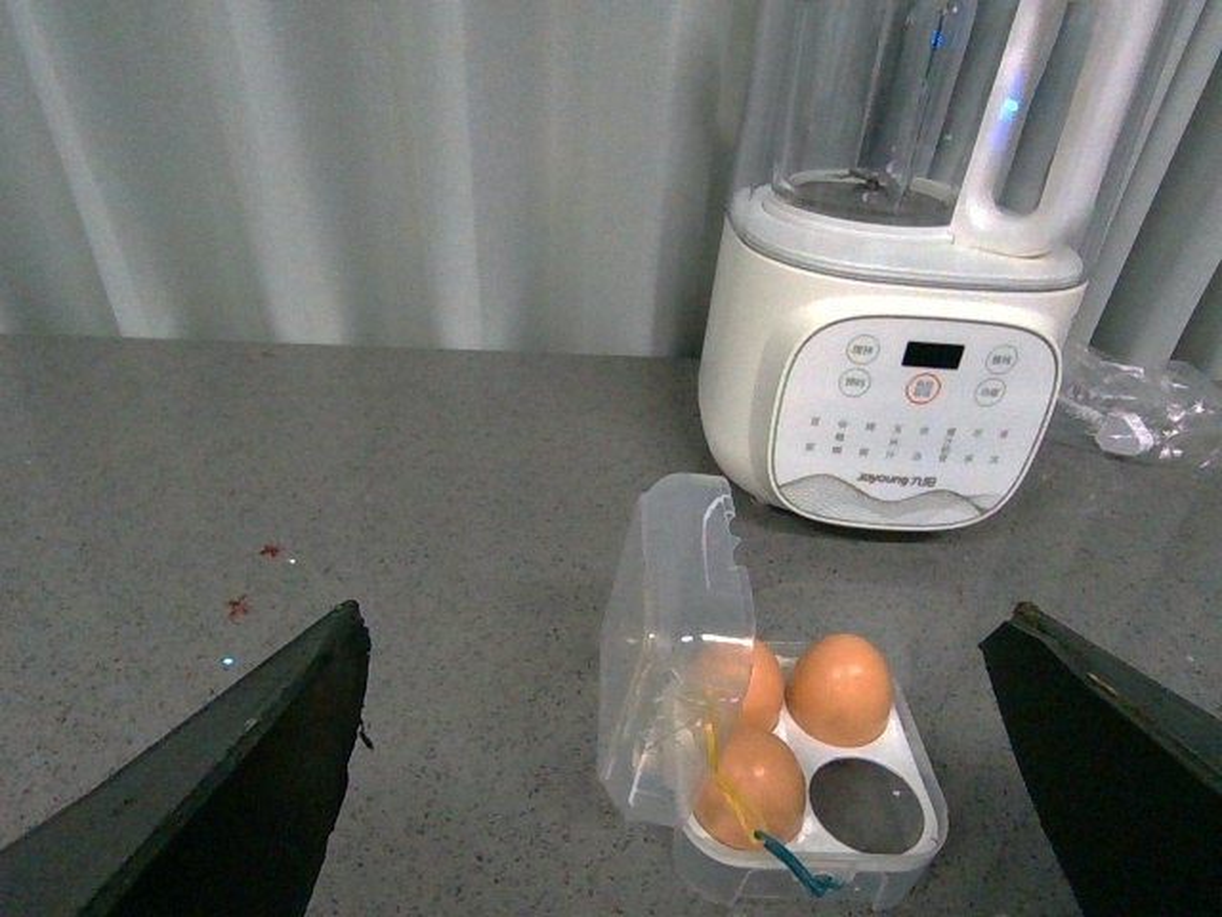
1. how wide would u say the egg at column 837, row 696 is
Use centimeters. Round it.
Approx. 4cm.
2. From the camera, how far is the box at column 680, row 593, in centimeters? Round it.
Approx. 23cm.
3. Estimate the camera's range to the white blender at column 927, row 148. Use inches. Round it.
Approx. 19in.
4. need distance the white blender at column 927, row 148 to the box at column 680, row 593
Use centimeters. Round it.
Approx. 38cm.
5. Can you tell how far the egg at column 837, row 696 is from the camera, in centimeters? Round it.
Approx. 31cm.
